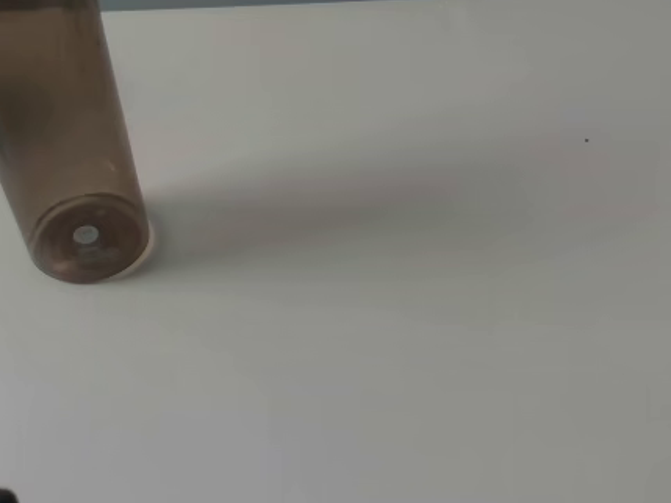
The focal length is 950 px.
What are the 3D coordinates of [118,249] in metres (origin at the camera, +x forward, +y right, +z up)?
(0.461, -0.104, 0.001)

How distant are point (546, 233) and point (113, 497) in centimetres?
25.4

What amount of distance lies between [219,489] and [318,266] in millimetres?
132

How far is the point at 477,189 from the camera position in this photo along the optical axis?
0.524 m

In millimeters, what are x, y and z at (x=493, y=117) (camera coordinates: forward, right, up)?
(567, 94, 80)

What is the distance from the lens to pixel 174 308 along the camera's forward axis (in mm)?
465

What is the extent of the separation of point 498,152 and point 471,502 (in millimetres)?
225

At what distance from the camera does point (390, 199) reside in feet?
1.700

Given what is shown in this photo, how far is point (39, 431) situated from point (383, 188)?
22.0 cm

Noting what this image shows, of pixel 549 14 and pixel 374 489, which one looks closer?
pixel 374 489

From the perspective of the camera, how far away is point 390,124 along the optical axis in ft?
1.849

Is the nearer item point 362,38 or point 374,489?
point 374,489

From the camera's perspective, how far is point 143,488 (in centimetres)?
39.9

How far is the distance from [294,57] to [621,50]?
21.0 cm

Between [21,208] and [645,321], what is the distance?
0.971 feet

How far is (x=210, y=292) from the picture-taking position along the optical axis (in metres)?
0.472

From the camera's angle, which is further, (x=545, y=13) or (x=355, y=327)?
(x=545, y=13)

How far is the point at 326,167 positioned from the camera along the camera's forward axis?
0.536 meters

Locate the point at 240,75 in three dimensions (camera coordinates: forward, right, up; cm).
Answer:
(59.5, -5.9, 10.9)

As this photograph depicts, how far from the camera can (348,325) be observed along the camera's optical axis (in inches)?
18.02

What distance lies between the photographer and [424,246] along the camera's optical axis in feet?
1.621
